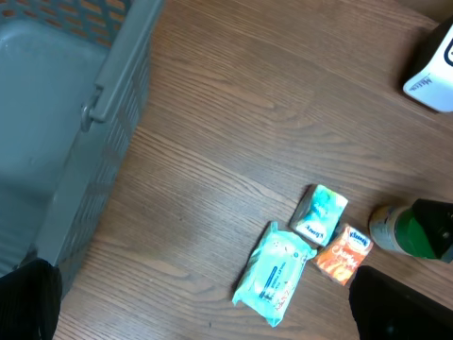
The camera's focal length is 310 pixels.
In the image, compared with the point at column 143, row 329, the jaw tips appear higher.
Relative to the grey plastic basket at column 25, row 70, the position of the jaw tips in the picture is lower.
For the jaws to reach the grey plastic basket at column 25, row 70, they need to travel 25.0 cm left, 1.2 cm up and 37.1 cm forward.
